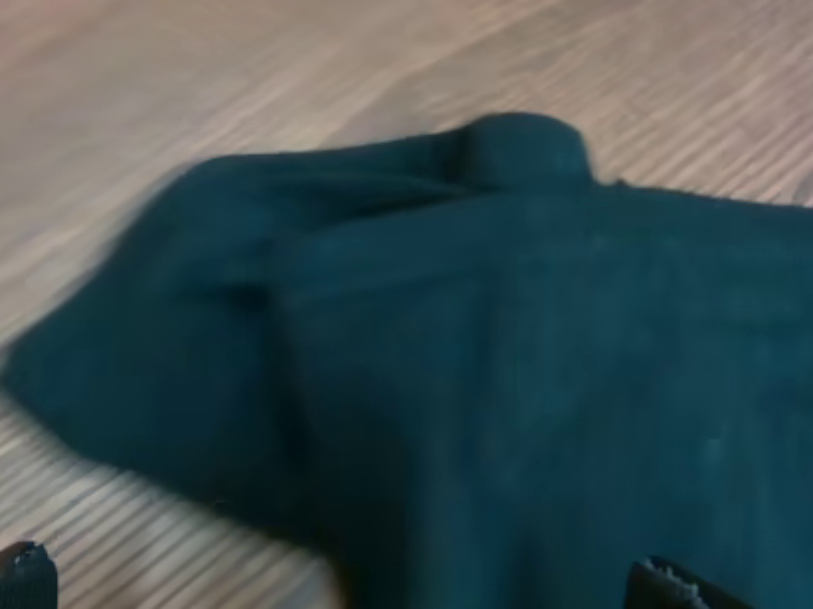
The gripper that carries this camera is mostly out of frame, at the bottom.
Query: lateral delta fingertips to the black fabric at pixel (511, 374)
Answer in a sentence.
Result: Centering the tool tip on the black fabric at pixel (511, 374) calls for a sideways translation of 3.9 cm to the right.
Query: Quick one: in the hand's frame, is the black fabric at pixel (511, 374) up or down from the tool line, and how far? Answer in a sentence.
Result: In the tool frame, the up-or-down offset from the tool line to the black fabric at pixel (511, 374) is 0.3 cm up.
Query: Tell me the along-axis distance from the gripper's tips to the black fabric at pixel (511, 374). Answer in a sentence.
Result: The remaining forward travel before the fingers are even with the black fabric at pixel (511, 374) is 5.9 cm.
